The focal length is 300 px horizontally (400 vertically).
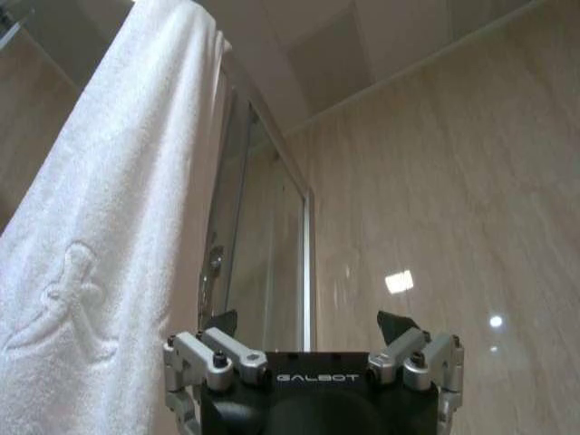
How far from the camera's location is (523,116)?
35.36 inches

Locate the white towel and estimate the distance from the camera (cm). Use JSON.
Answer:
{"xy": [100, 263], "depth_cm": 35.3}

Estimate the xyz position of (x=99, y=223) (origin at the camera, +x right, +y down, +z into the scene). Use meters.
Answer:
(-0.242, 0.002, 0.369)

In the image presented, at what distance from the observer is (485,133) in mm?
938

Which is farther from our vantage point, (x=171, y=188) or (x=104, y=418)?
(x=171, y=188)

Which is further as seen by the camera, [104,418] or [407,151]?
[407,151]

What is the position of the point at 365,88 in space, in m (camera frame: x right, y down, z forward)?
(0.317, -0.427, 1.253)

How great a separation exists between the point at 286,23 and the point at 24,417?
1.09 meters

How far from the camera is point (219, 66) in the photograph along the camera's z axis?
723 millimetres

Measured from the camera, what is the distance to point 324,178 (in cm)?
119.0

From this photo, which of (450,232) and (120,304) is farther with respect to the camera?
(450,232)

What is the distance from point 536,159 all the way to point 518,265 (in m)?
0.26

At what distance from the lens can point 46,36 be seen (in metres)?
1.13

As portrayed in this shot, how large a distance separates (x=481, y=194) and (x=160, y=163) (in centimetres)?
86.6

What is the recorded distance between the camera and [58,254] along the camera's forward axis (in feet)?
1.12

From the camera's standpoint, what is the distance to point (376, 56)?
1.17 meters

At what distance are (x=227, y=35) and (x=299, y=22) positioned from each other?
27.6cm

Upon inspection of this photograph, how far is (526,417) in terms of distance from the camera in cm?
61.9
